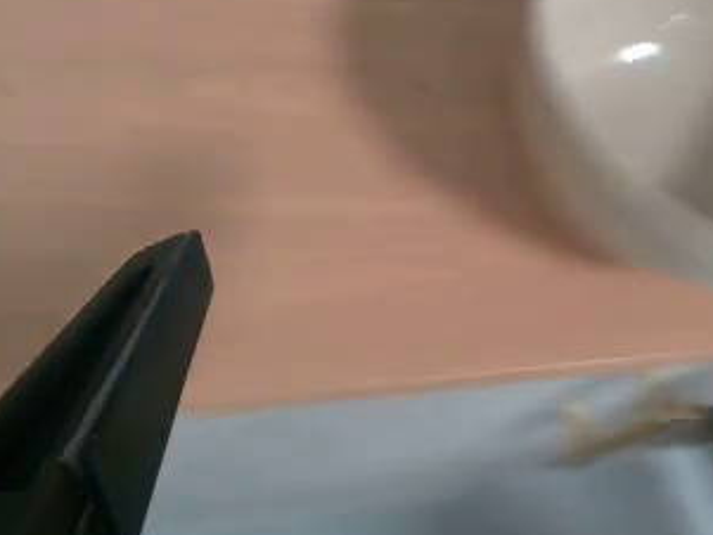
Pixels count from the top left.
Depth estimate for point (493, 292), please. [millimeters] 211
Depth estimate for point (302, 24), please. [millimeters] 235
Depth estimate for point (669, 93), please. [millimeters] 258
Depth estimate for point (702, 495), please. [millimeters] 1005
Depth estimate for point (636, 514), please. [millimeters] 982
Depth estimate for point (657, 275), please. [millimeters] 223
